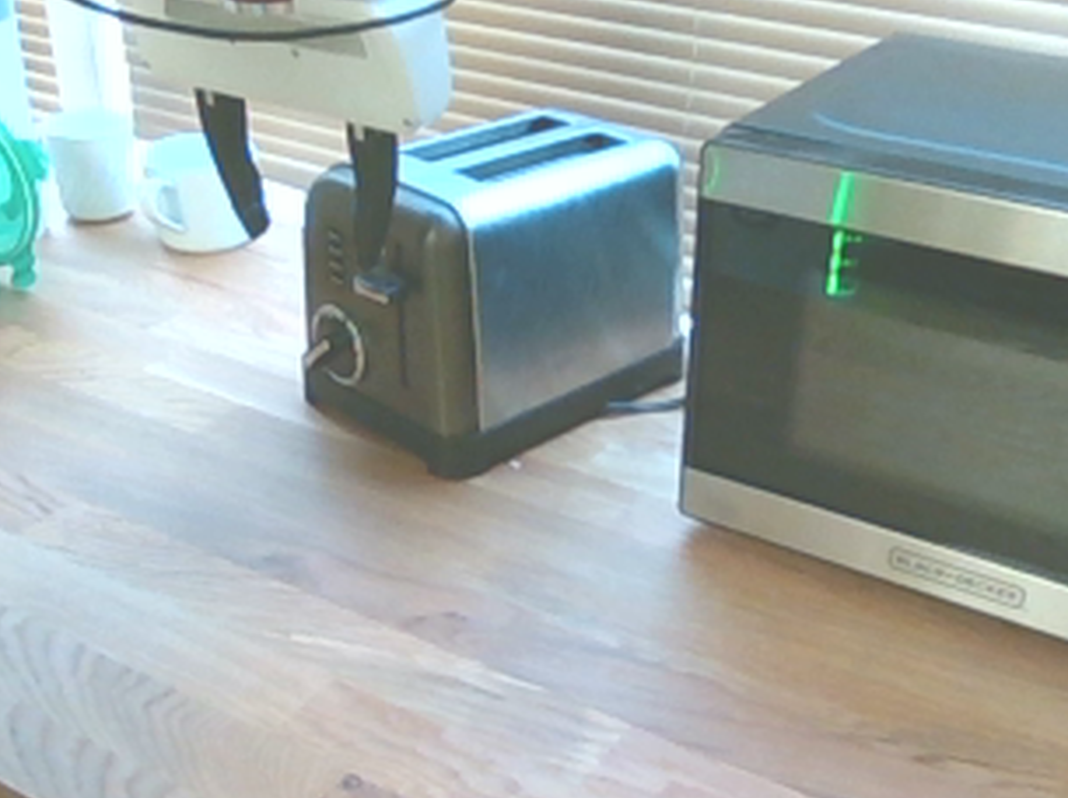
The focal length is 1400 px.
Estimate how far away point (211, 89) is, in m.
0.810
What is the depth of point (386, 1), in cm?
69.7
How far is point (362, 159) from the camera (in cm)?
77.9
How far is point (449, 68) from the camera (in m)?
0.741
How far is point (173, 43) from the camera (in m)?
0.796
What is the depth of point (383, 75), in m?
0.729
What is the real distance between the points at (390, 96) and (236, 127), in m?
0.130
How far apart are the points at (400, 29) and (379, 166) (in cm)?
9.7
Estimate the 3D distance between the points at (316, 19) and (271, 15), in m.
0.032
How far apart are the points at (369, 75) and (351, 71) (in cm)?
1.2
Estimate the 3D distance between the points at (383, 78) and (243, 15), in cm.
9.6
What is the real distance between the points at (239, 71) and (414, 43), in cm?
12.5
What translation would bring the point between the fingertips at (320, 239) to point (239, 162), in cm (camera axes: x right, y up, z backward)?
-4.5, 4.3, 1.6
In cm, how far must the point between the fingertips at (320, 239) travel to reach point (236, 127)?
8.1
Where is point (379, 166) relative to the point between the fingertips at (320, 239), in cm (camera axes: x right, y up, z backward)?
4.4, 3.1, 6.7
